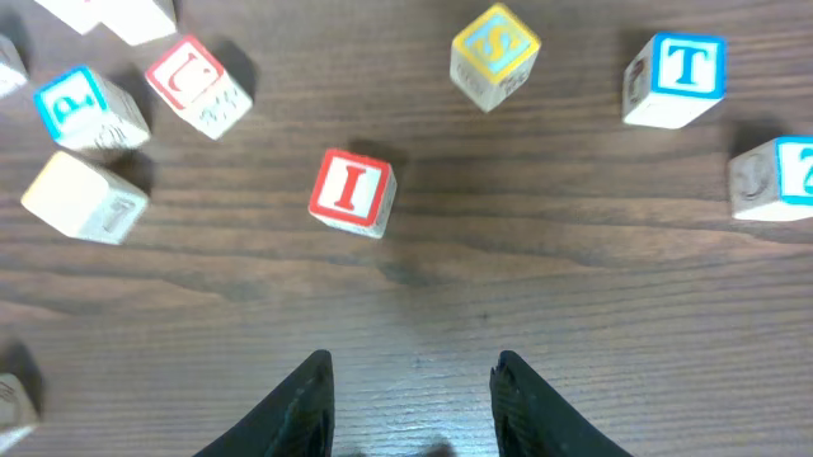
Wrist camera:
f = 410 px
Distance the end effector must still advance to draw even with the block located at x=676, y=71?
120 millimetres

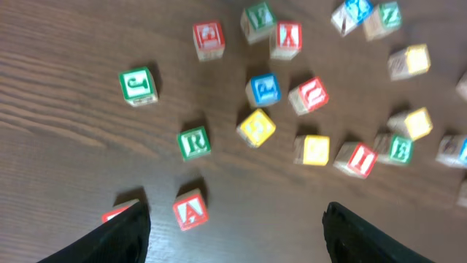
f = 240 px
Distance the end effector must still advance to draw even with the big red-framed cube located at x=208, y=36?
209 millimetres

